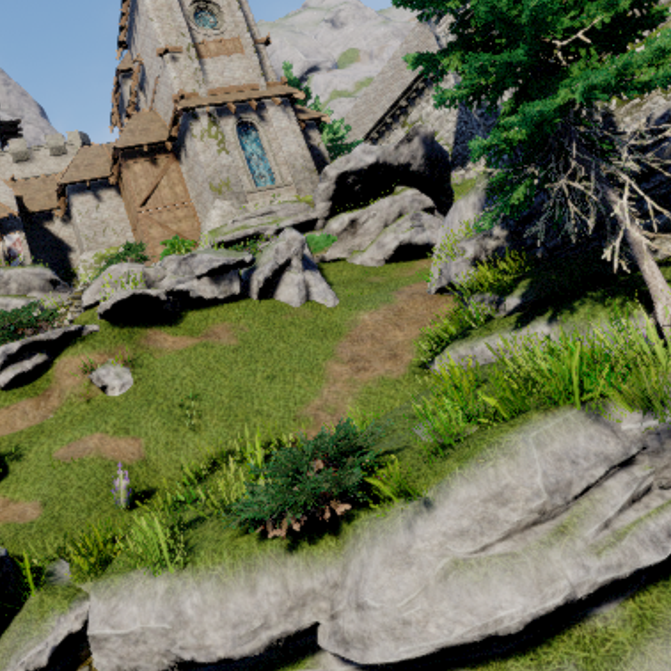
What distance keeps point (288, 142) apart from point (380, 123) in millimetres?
13482

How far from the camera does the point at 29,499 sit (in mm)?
10667

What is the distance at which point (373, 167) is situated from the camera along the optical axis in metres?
25.0

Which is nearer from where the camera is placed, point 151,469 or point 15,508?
point 15,508

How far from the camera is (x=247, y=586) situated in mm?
6922

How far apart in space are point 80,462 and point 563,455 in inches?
370

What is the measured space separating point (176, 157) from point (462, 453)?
27230mm

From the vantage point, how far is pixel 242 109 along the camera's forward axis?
28.5m

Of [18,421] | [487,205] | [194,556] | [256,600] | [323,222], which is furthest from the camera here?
[323,222]

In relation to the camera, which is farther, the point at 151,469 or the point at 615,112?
the point at 615,112

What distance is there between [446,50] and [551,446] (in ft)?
26.8

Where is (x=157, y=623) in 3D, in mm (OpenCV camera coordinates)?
(-2224, 3499, 7019)

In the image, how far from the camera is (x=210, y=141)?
89.0ft

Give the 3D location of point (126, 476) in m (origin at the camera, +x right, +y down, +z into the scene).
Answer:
(-4.03, 2.67, 10.64)

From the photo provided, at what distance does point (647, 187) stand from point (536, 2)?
555cm

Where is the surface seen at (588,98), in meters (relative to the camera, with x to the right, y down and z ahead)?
(3.68, -3.57, 8.87)

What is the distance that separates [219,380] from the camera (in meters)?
14.4

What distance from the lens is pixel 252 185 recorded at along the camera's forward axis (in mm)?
27687

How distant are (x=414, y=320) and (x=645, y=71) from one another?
339 inches

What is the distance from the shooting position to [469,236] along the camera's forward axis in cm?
1682

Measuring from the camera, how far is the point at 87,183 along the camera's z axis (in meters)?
29.6

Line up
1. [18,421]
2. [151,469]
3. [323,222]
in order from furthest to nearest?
[323,222] → [18,421] → [151,469]

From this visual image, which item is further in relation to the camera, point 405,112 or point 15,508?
point 405,112
